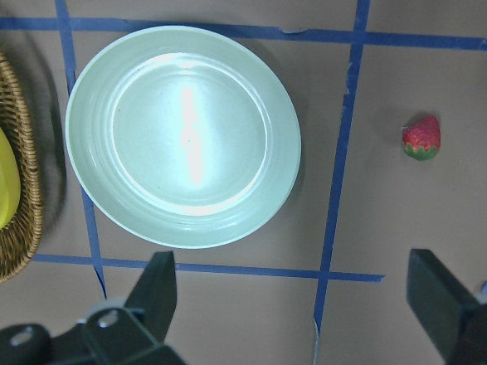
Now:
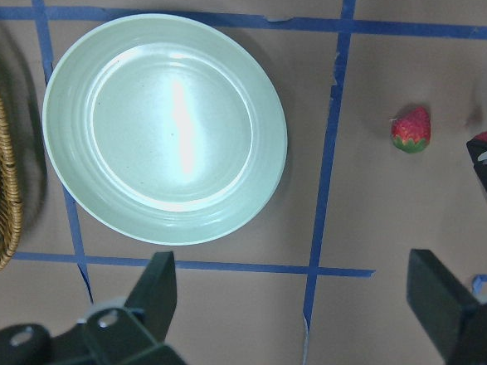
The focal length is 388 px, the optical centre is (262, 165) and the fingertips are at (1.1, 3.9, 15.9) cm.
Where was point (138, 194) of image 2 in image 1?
[154, 198]
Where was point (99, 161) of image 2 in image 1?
[118, 166]
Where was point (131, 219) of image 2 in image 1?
[147, 222]
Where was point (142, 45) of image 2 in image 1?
[162, 55]
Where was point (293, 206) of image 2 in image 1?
[305, 211]
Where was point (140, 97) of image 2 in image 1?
[159, 105]
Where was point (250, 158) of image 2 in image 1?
[264, 164]
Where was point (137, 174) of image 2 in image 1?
[154, 179]
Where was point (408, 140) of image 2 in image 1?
[419, 148]
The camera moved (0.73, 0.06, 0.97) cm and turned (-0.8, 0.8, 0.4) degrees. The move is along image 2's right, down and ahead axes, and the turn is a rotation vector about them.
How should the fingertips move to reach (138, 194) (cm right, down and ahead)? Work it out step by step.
Match in image 1: (154, 198)
Lens distortion: small, but the shift is too small to rely on once the turn is undone
Depth ≈ 35.4 cm
Right of the camera = (x − centre x) × depth ÷ focal length = (138 − 262) × 35.4 ÷ 388 = -11.3 cm
Down from the camera = (y − centre y) × depth ÷ focal length = (194 − 165) × 35.4 ÷ 388 = 2.6 cm
Offset = (right, down, depth) − fingertips = (-11.3, 2.6, 35.4) − (1.1, 3.9, 15.9) = (-12.4, -1.3, 19.5) cm
Between the fingers? no
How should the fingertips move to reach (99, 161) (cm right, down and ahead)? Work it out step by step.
Match in image 1: (118, 166)
Lens distortion: small
Corrected for the turn = (118, 166) rotated by (0.8, -0.8, -0.4) degrees = (112, 162)
Parallax in x = 112 − 99 = 13 px
Pixels from centre = 112 − 262 = -150 px
Depth = (focal length × move right − pixels from centre × move ahead) ÷ parallax = (388 × 0.73 − (-150) × 0.97) ÷ 13 = (283.24 − (-145.5)) ÷ 13 = 428.74 ÷ 13 = 33.0 cm
Right of the camera = (x − centre x) × depth ÷ focal length = (99 − 262) × 33.0 ÷ 388 = -13.9 cm
Down from the camera = (y − centre y) × depth ÷ focal length = (161 − 165) × 33.0 ÷ 388 = -0.3 cm
Offset = (right, down, depth) − fingertips = (-13.9, -0.3, 33.0) − (1.1, 3.9, 15.9) = (-15.0, -4.2, 17.1) cm
Between the fingers? no
